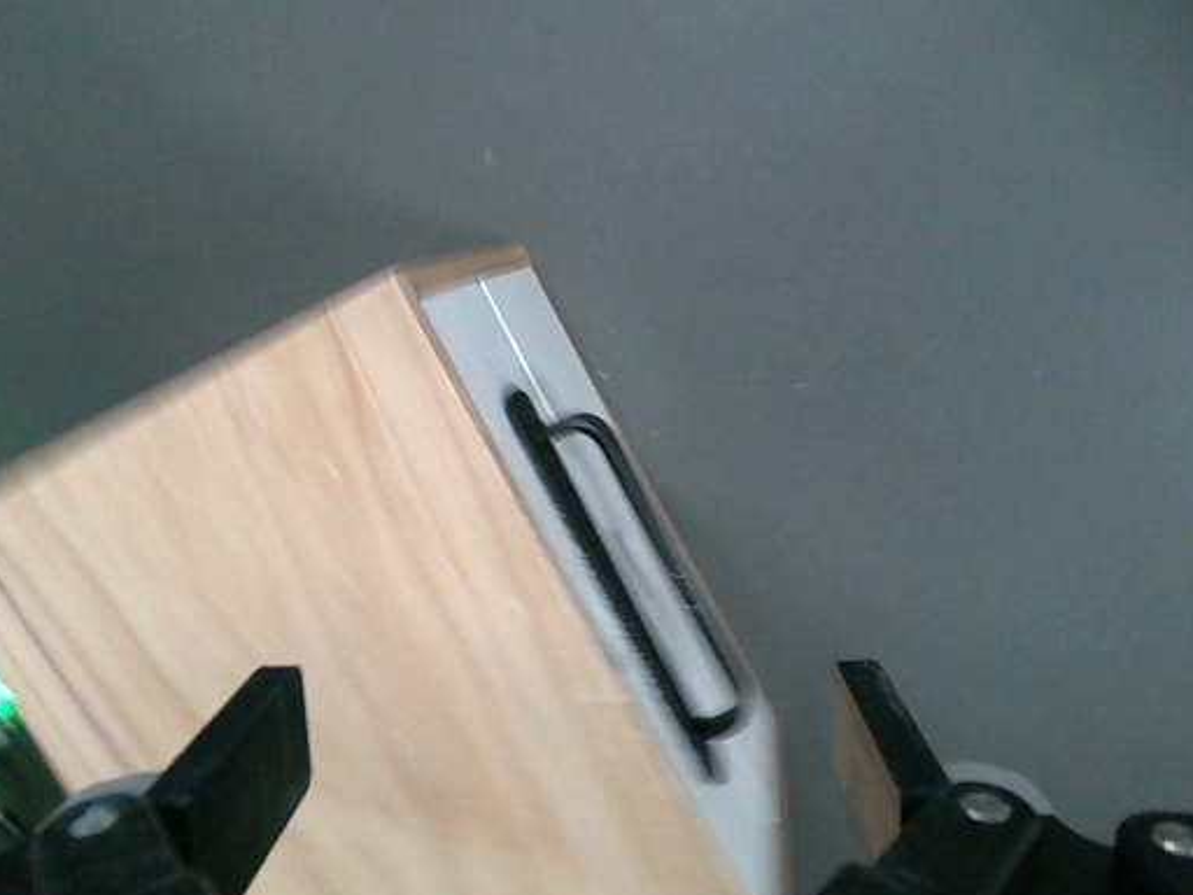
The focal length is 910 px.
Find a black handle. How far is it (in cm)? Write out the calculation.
Pixel: (537, 434)
Edge pixels: (558, 420), (727, 731)
Span in pixels = sqrt((727 - 558)**2 + (731 - 420)**2) = 354 px
Real span ~ 16.9 cm
Depth = focal length * real span / span in pixels = 910 * 16.9 / 354 = 43.4 cm
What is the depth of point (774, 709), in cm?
58.6
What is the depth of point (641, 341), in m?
0.550
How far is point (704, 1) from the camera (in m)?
0.507
